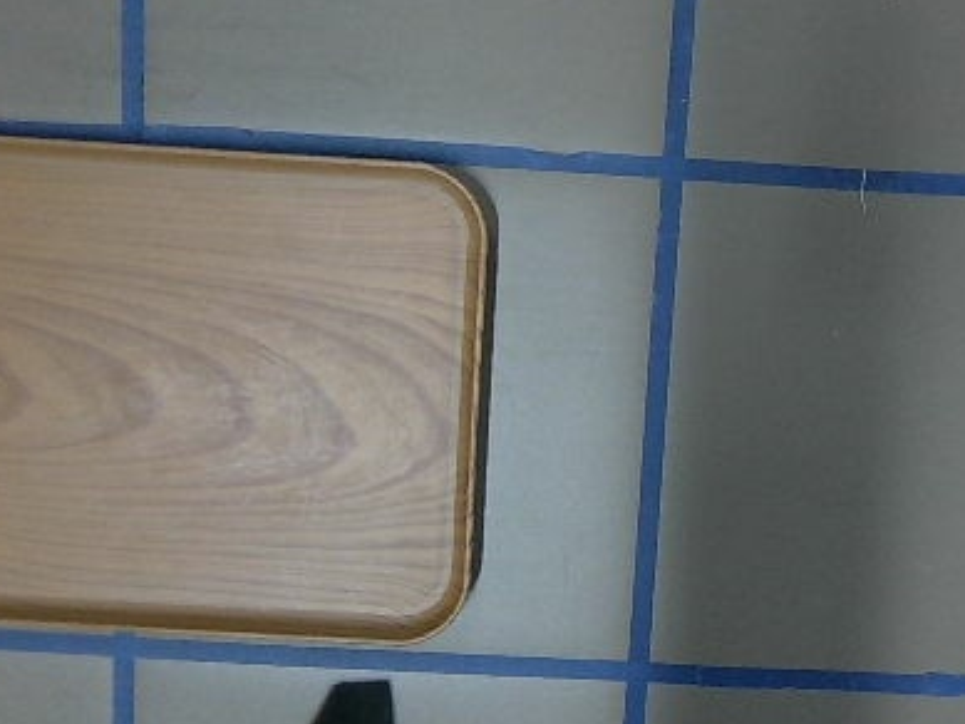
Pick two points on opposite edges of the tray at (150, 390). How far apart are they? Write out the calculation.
True span ≈ 22.2 cm
Edge pixels: (148, 628), (174, 150)
Span in pixels = √((174 − 148)² + (628 − 150)²) = 479 px
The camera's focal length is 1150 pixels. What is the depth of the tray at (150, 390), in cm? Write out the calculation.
Distance = focal length × true span ÷ span in pixels = 1150 × 22.2 ÷ 479 = 53.3 cm
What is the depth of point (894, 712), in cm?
55.2
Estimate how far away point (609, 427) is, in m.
0.53
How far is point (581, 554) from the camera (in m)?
0.54
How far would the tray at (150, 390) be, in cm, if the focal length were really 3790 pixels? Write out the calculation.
Distance = focal length × true span ÷ span in pixels = 3790 × 22.2 ÷ 479 = 175.7 cm
